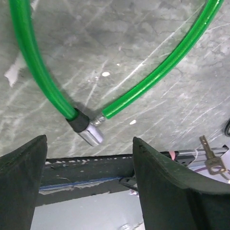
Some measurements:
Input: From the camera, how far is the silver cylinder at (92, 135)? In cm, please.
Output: I'd say 23.4 cm.
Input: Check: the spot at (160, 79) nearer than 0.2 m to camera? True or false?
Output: False.
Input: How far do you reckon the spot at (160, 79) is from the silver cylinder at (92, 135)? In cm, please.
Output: approx 10.0 cm
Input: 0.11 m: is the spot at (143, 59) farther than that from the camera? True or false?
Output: True.
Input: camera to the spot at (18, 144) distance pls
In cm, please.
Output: About 21.9 cm.
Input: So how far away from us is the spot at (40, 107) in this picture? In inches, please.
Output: Looks like 7.8 in.
